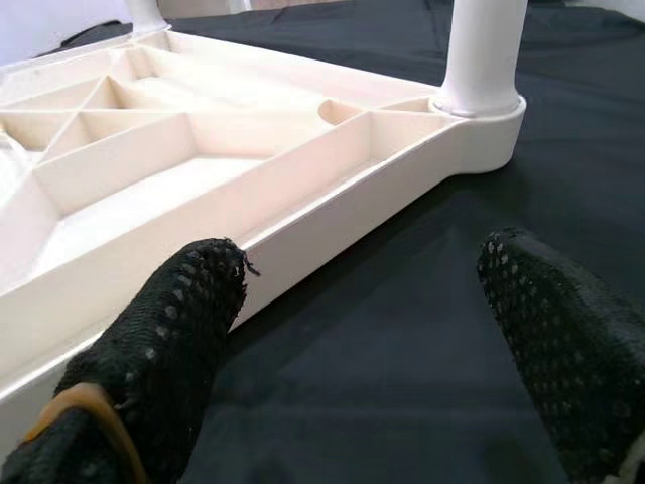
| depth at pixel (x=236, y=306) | 0.095 m |
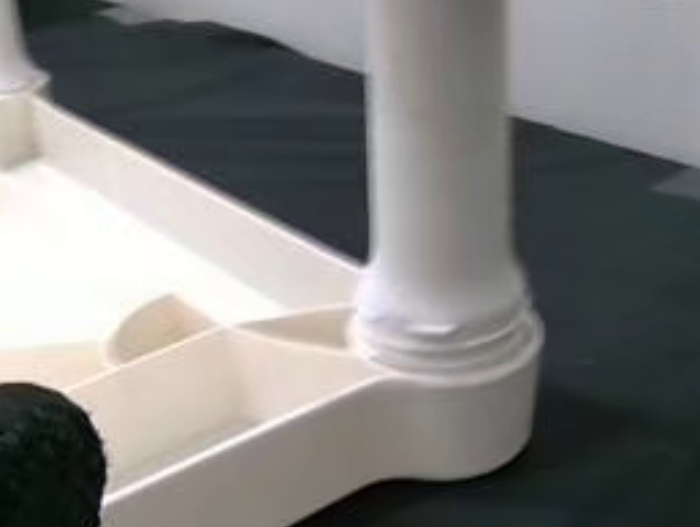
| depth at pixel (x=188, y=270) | 0.416 m |
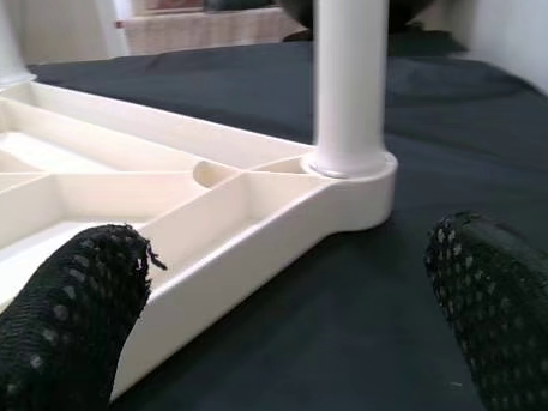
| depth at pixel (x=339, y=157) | 0.258 m |
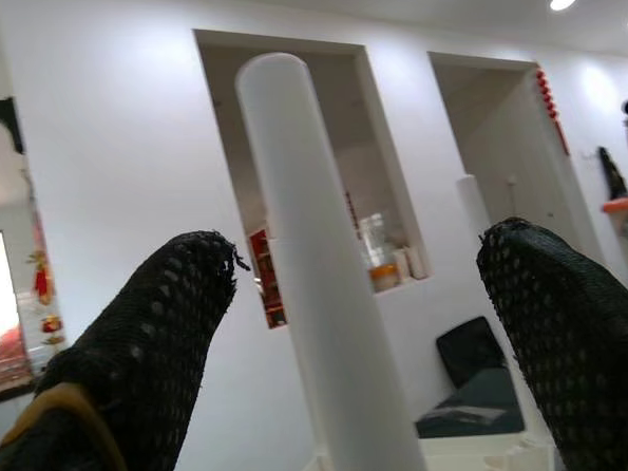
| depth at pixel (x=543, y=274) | 0.071 m |
